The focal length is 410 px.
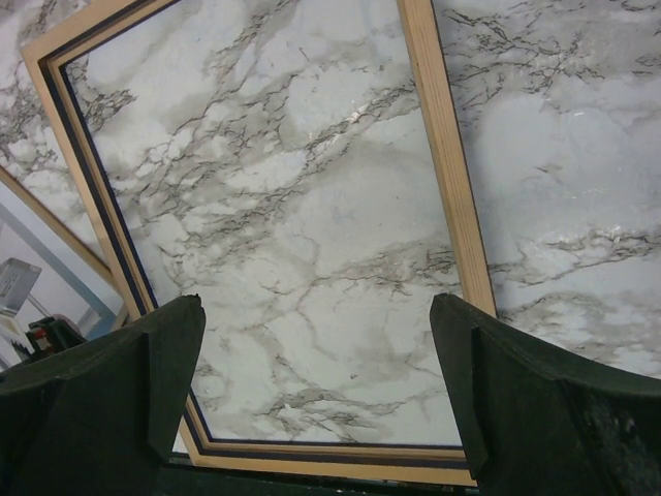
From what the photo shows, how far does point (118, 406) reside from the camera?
0.294 feet

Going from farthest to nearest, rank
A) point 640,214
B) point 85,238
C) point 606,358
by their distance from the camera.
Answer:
point 85,238, point 606,358, point 640,214

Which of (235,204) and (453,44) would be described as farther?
(235,204)

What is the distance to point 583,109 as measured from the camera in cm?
23.5

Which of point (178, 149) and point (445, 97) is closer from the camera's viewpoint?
point (445, 97)

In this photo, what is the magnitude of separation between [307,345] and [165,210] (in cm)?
17.7

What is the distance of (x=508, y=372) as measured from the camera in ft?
0.28

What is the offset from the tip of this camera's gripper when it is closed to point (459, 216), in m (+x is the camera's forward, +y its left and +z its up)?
(0.114, -0.088, 0.042)

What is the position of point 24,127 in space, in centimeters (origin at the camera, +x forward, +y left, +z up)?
(39.9, 30.8, 12.2)

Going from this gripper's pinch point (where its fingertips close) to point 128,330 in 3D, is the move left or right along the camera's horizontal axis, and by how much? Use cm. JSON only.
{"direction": "left", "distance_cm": 4.8}

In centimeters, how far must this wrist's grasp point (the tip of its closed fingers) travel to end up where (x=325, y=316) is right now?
19.7

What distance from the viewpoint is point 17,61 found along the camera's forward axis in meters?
0.38

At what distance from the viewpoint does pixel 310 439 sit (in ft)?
1.29

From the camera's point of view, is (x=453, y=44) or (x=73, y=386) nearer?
(x=73, y=386)

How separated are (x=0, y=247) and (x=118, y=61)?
28.9 centimetres

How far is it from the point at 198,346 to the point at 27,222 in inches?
16.41

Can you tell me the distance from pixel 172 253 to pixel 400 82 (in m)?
0.25

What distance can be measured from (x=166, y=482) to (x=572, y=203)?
0.54m

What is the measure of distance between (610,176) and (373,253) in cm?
16.0

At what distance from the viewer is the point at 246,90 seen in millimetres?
305

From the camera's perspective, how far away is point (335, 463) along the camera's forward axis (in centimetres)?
37.3

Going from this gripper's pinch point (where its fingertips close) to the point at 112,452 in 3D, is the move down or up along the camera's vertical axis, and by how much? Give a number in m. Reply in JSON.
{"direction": "down", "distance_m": 0.024}

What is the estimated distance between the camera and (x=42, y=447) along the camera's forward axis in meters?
0.07

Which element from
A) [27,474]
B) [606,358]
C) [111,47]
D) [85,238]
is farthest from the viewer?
[85,238]

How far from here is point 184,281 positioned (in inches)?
15.21

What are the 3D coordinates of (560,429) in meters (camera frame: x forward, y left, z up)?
(0.067, -0.038, -0.030)

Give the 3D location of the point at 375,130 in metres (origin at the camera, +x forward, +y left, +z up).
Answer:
(0.281, -0.029, 0.083)
